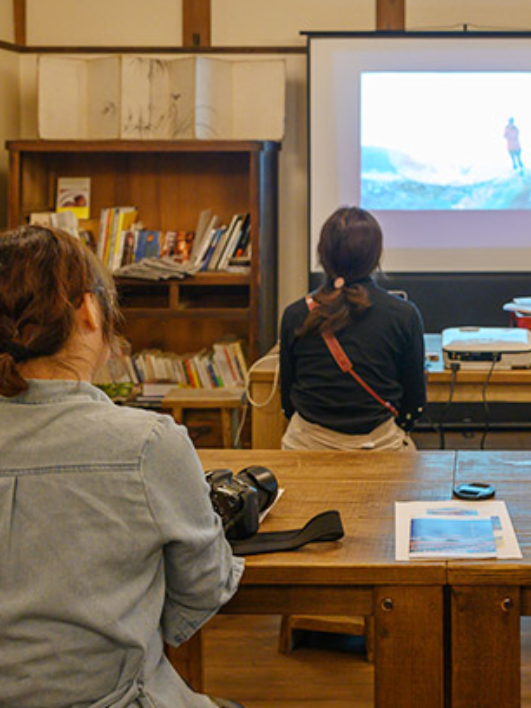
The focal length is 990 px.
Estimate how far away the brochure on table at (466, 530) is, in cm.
168.8
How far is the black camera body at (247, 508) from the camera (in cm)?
163.9
